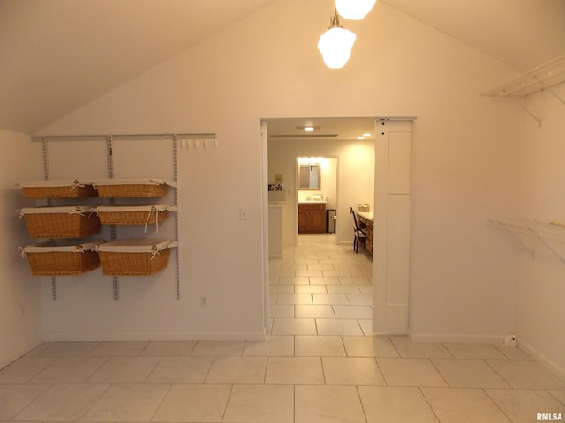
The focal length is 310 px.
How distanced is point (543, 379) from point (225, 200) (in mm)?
2928

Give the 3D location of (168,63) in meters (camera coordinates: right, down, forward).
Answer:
(-1.04, -1.34, 2.83)

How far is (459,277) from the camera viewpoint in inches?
115

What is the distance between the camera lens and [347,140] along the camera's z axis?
7141mm

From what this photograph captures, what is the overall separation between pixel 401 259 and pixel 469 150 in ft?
3.86

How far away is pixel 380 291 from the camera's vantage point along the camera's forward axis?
3072 mm

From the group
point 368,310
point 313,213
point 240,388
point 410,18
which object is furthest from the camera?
point 313,213

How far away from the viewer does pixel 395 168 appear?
9.78 ft

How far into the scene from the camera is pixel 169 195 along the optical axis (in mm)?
2920

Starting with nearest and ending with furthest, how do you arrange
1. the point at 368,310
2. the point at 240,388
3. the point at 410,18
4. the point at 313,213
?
the point at 240,388 → the point at 410,18 → the point at 368,310 → the point at 313,213

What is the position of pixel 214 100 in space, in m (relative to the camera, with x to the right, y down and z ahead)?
(-0.63, -1.01, 2.85)

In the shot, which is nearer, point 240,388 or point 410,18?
point 240,388

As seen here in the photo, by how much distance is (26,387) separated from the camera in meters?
2.32

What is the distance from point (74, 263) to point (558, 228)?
3776 millimetres

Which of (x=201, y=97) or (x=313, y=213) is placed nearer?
(x=201, y=97)

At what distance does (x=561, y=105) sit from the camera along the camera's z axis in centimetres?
240

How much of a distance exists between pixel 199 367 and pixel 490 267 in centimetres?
274

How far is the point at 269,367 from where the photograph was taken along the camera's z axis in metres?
2.56

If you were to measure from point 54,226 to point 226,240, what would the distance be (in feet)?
4.62

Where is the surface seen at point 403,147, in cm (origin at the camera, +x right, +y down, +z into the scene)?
(115, -61, 296)

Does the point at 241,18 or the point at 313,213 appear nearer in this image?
the point at 241,18

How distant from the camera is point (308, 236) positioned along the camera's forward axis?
8.77 meters

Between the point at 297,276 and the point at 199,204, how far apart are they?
2.57 metres
